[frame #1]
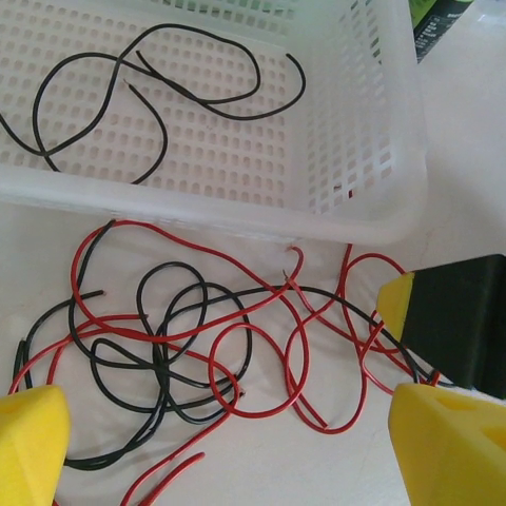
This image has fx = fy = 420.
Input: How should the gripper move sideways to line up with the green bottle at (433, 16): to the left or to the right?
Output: Right
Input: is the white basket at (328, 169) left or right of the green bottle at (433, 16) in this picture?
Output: Left
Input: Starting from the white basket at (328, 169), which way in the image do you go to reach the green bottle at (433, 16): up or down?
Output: Up
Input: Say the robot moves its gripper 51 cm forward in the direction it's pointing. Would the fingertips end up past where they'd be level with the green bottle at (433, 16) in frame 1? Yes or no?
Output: Yes
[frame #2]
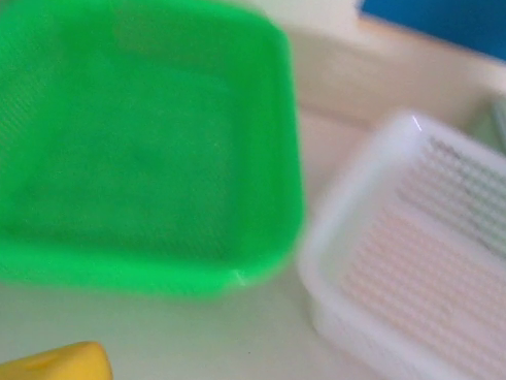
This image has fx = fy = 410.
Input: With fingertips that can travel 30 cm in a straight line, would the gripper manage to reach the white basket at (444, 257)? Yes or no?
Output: No
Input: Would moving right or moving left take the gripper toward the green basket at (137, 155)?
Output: Left
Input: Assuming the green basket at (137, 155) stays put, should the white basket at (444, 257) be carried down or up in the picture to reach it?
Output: Up
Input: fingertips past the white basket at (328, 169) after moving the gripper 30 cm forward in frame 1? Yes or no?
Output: Yes
